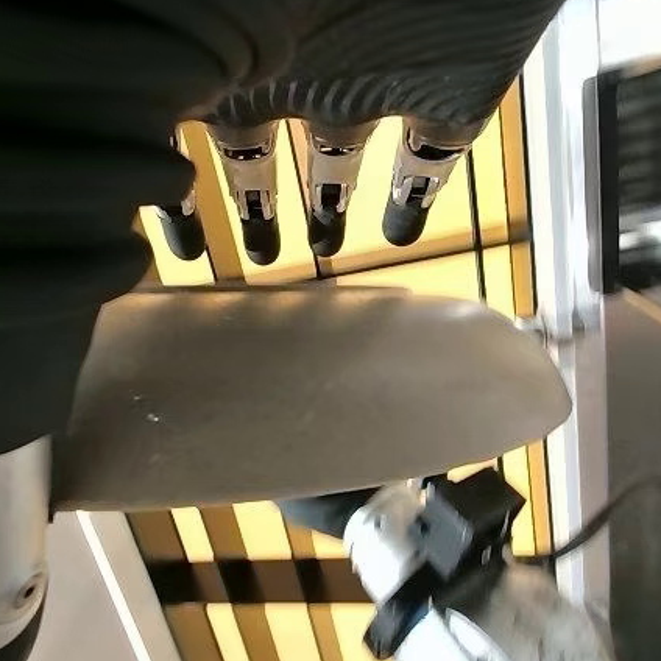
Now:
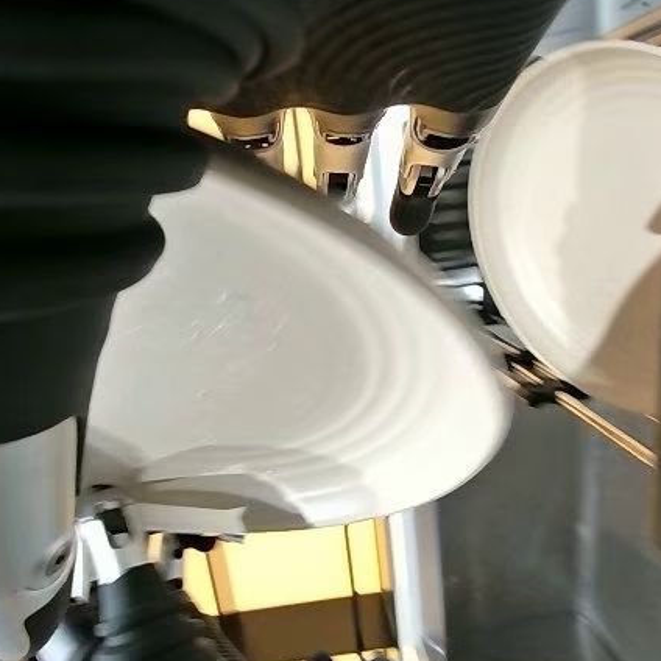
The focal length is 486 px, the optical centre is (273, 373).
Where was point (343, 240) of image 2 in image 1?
moved
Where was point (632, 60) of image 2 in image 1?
out of view
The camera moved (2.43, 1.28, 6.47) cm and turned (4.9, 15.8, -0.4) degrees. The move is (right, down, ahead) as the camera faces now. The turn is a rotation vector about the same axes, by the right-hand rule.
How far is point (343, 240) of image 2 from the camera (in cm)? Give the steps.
Same point in image 1: it moved, so can't triangulate
Estimated depth ≈ 7.7 cm
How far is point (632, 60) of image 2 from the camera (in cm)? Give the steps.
Same point in image 1: out of view, so can't triangulate
Estimated depth ≈ 21.4 cm
